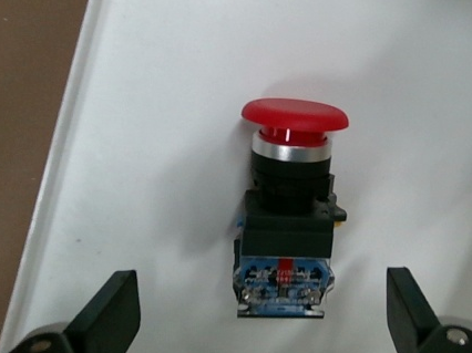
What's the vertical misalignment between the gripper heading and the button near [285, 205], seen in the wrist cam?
Moving 3.2 centimeters up aligns it.
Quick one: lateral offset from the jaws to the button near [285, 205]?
I'd say 0.9 centimeters to the right.
